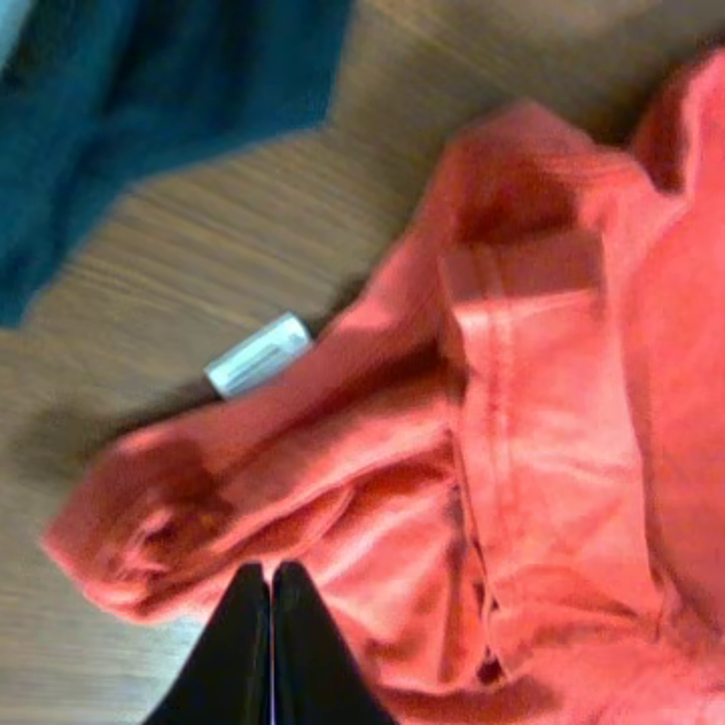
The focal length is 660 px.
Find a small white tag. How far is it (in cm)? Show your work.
Position in the image: (250, 363)
Opposite edges: (214, 388), (303, 328)
Apparent span = sqrt((303 - 214)^2 + (388 - 328)^2) = 107 px
Physical span: about 3.4 cm
Distance from the camera = focal length * physical span / apparent span = 660 * 3.4 / 107 = 21.0 cm
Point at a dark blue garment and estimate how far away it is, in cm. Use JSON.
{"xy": [148, 83], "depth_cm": 15.2}
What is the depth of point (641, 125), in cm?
22.4
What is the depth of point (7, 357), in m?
0.184
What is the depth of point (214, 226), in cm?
19.2
